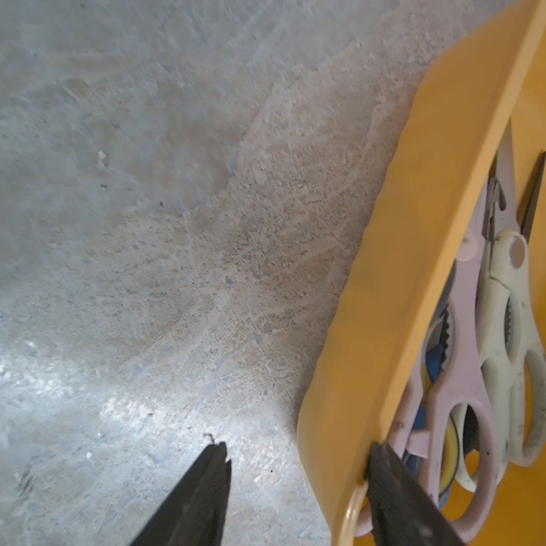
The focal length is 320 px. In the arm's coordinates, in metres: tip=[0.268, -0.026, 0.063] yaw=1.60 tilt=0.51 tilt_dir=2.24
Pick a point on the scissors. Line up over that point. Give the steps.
Scissors: at (509, 345)
Where the gripper would land: (253, 377)
Gap right in the image ≈ 0.126 m
Gap up in the image ≈ 0.004 m
Image right, in the arm's axes = (cos(yaw), sin(yaw)) = (cos(1.60), sin(1.60)) = (-0.029, 1.000)
Image up, in the arm's axes = (-sin(yaw), cos(yaw)) = (-1.000, -0.029)
Move = gap right * image right + gap up * image up = 0.126 * (-0.029, 1.000) + 0.004 * (-1.000, -0.029) = (-0.008, 0.126) m
New position = tip + move = (0.268, -0.026) + (-0.008, 0.126) = (0.260, 0.100) m
Distance to move = sqrt((-0.008)^2 + 0.126^2) = 0.126 m
Lined up before the move (within 0.02 m)? 0.126 >= 0.02, so no
